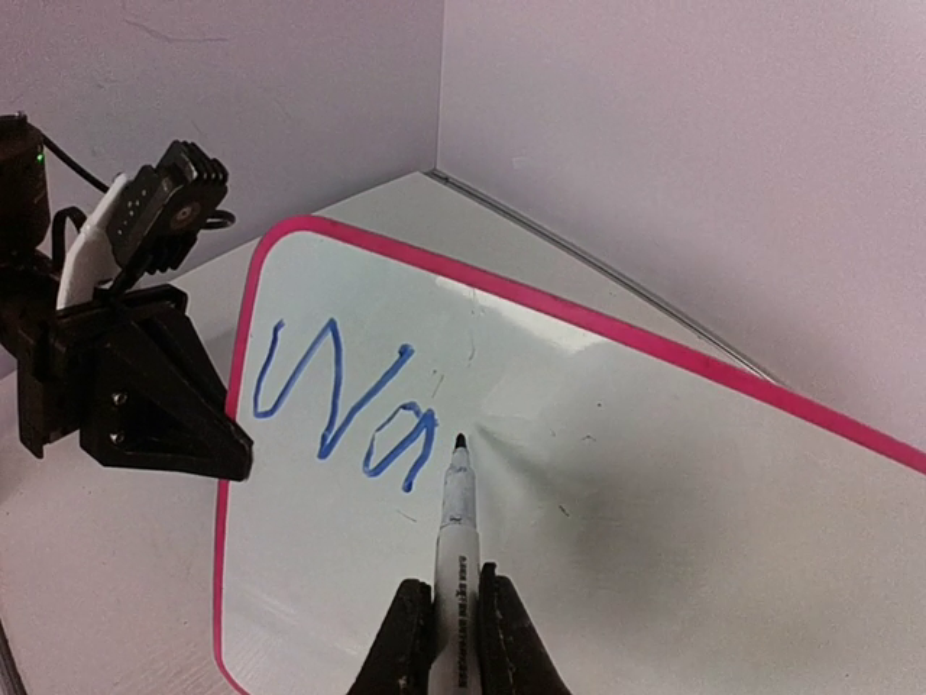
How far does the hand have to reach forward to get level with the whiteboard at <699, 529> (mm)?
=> 32 mm
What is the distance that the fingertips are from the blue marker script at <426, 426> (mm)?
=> 71 mm
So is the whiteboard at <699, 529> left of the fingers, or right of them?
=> right
